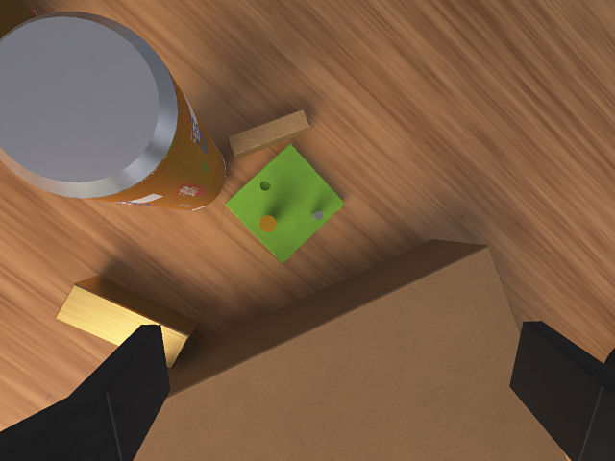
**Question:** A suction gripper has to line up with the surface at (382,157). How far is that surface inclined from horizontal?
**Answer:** 0°

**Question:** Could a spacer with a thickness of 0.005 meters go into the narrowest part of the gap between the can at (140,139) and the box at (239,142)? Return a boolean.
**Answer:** true

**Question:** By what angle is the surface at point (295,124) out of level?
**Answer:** 1°

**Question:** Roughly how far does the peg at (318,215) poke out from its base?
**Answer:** 0.022 meters

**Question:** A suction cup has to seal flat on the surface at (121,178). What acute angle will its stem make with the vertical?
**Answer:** 45°

